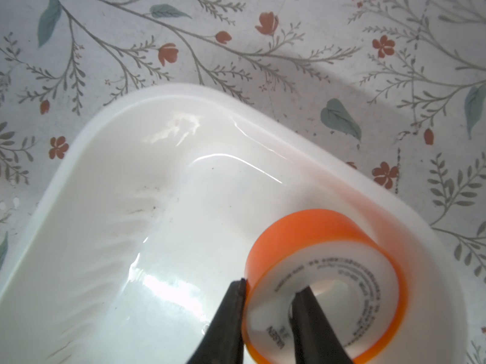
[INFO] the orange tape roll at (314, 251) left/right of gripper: right
